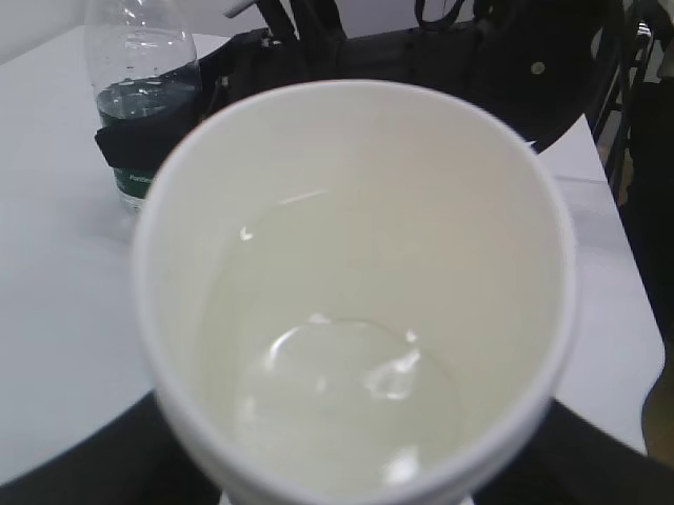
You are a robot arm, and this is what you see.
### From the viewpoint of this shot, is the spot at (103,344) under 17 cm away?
No.

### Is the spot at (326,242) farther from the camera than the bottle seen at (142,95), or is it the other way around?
The bottle seen at (142,95).

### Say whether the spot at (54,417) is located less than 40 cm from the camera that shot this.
Yes.

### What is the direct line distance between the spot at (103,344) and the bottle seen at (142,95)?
Approximately 12.8 cm.

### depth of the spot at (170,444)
Approximately 7.6 cm.

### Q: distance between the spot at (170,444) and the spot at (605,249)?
Approximately 32.9 cm.

